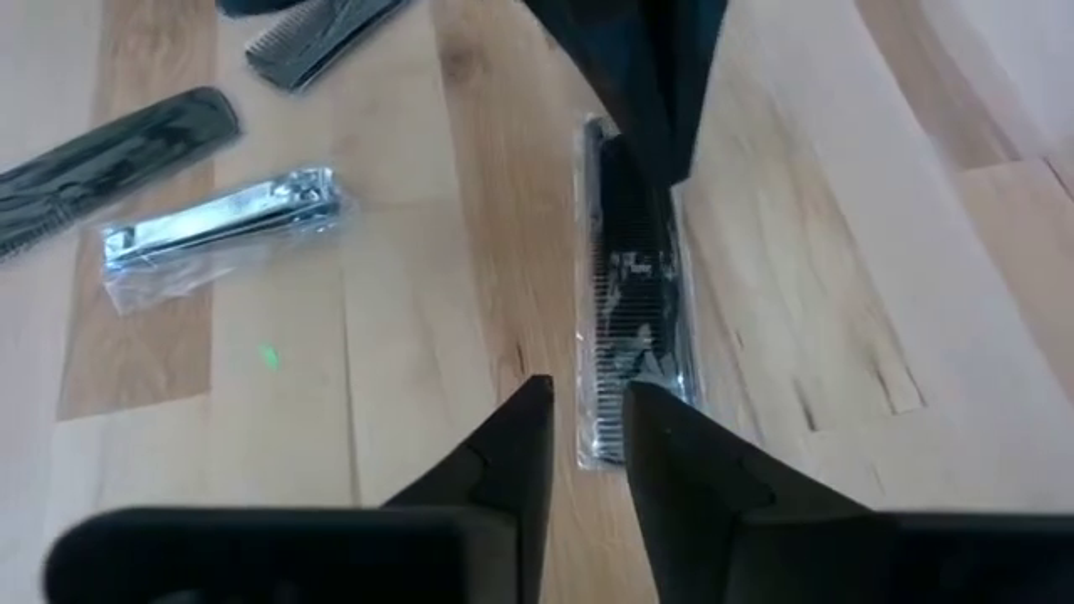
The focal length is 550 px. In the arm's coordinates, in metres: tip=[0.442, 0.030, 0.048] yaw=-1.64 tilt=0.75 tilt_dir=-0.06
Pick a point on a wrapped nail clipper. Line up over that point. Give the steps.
Wrapped nail clipper: at (220, 218)
Going straight down, the gripper lands at: (575, 443)
Error right in the image ≈ -0.119 m
Error up in the image ≈ 0.072 m
Image right, in the arm's axes = (cos(yaw), sin(yaw)) = (cos(-1.64), sin(-1.64)) = (-0.069, -0.998)
Image up, in the arm's axes = (-sin(yaw), cos(yaw)) = (0.998, -0.069)
Move = error right × image right + error up × image up = -0.119 × (-0.069, -0.998) + 0.072 × (0.998, -0.069) = (0.080, 0.114) m
New position = tip + move = (0.442, 0.030) + (0.080, 0.114) = (0.522, 0.144) m
Length of the move = √(0.080² + 0.114²) = 0.139 m
Lined up before moving (within 0.02 m)? 0.139 ≥ 0.02, so no
